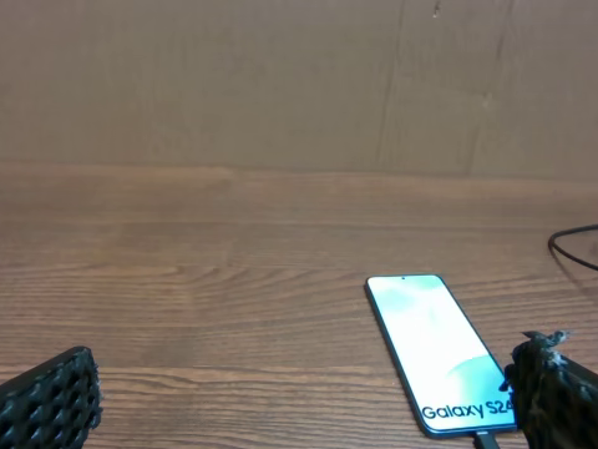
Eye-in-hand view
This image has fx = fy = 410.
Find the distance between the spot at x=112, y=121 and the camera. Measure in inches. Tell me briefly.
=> The spot at x=112, y=121 lies at roughly 22.6 inches from the camera.
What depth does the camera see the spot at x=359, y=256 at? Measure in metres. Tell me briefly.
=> Measured from the camera, the spot at x=359, y=256 is 0.429 metres away.
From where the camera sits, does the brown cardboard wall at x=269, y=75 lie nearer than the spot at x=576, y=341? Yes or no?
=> No.
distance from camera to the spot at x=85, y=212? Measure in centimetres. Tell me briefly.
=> The spot at x=85, y=212 has a depth from the camera of 47.5 centimetres.
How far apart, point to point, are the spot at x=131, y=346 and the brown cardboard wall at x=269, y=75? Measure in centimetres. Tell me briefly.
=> From the spot at x=131, y=346 to the brown cardboard wall at x=269, y=75 it is 39.7 centimetres.
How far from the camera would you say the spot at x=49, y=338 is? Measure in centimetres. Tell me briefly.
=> The z-distance from the camera to the spot at x=49, y=338 is 31.0 centimetres.
